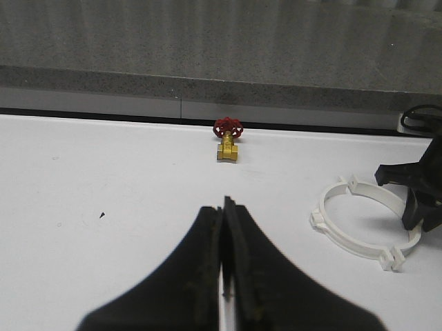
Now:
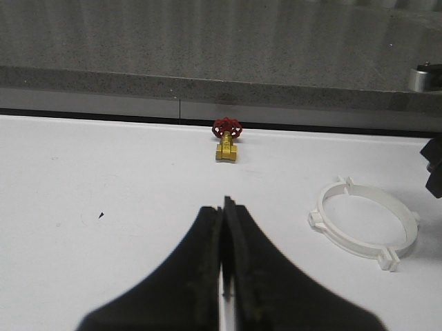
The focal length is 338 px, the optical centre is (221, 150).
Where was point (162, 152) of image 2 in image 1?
[163, 151]
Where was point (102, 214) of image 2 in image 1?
[103, 214]
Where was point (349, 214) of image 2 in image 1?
[350, 215]
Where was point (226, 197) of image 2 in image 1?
[226, 197]
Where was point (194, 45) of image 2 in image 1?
[195, 45]
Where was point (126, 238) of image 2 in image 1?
[127, 238]
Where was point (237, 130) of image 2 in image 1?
[239, 130]
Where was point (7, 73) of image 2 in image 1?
[8, 72]
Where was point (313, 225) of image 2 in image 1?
[315, 225]
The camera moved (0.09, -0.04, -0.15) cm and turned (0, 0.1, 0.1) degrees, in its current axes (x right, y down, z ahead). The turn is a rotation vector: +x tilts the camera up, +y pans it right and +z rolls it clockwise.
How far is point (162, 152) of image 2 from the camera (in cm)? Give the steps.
Same point in image 1: (163, 151)
Lens distortion: small
Without the rotation = (163, 151) rotated by (0, -0.1, -0.1) degrees = (162, 151)
Shift in y = 151 - 152 = -1 px, too small to triangulate
Estimated depth ≈ 56.7 cm
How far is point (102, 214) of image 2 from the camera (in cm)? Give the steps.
Same point in image 1: (103, 214)
Lens distortion: small
Without the rotation = (103, 214) rotated by (0, -0.1, -0.1) degrees = (102, 214)
Shift in x = 102 - 102 = 0 px, too small to triangulate
Estimated depth ≈ 45.0 cm
